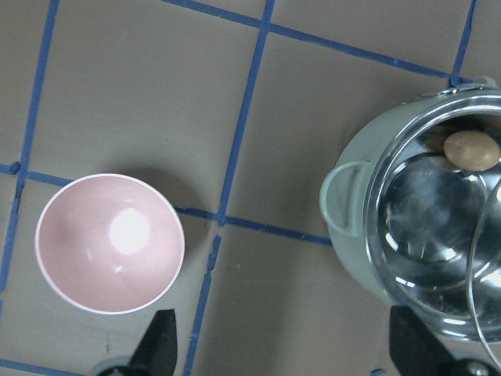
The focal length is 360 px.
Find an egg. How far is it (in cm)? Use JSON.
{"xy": [472, 150], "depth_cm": 39.2}
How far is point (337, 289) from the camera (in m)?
0.472
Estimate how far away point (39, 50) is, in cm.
42.7
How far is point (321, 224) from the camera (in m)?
0.464
